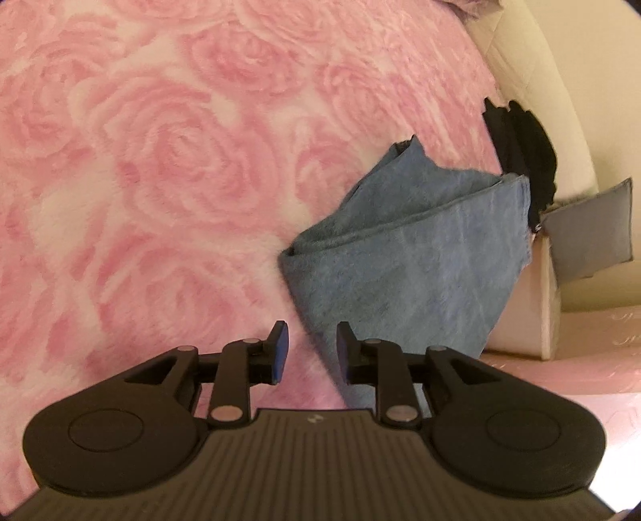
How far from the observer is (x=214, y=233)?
17.6cm

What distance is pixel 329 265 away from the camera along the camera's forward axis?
205mm

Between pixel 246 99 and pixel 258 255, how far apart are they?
11.9 cm

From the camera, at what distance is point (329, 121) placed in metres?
0.249

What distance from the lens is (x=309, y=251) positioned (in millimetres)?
200

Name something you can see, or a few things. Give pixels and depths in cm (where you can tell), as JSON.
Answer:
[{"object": "grey cushion", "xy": [589, 237]}, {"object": "black garment", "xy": [521, 148], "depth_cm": 56.7}, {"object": "cream box", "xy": [521, 321], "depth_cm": 79.3}, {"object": "pink rose-patterned blanket", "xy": [160, 160], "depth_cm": 15.9}]

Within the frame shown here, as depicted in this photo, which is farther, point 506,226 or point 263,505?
point 506,226

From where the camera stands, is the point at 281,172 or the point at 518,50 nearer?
the point at 281,172

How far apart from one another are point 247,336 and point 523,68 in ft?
3.479

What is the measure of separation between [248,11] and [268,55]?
6.0cm

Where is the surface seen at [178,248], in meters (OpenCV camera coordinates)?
(-0.079, -0.008, 0.161)

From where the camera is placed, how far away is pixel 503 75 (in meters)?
0.684

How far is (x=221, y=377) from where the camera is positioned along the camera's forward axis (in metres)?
0.079

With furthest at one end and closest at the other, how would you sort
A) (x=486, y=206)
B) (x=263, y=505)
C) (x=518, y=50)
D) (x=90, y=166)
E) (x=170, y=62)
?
(x=518, y=50)
(x=486, y=206)
(x=170, y=62)
(x=90, y=166)
(x=263, y=505)

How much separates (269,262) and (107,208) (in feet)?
0.355

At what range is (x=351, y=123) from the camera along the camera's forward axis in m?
0.267

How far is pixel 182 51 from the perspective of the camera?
0.170 meters

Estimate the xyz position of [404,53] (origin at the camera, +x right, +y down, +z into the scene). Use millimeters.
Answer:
(137, -319, 368)
